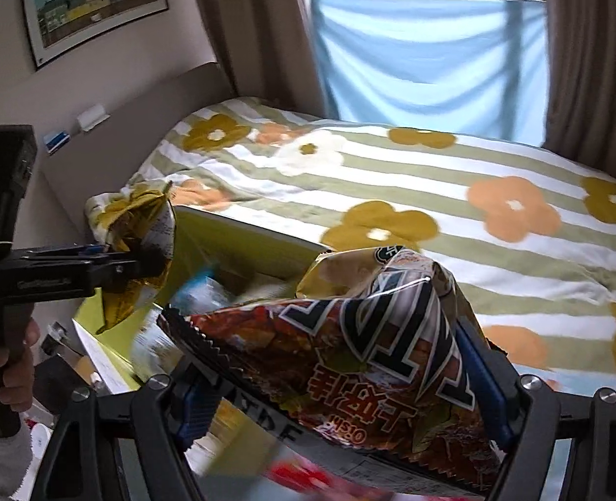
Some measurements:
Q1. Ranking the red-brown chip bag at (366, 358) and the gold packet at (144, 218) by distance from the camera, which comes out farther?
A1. The gold packet sits farther back.

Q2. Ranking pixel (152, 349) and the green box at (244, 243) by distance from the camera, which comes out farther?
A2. The green box at (244, 243) sits farther back.

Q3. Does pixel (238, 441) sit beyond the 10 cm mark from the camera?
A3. Yes

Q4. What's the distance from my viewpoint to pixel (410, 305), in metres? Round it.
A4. Depth: 0.07 m.

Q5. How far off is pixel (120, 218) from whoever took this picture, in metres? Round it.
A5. Around 0.18 m.

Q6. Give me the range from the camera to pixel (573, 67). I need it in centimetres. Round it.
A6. About 59 cm.

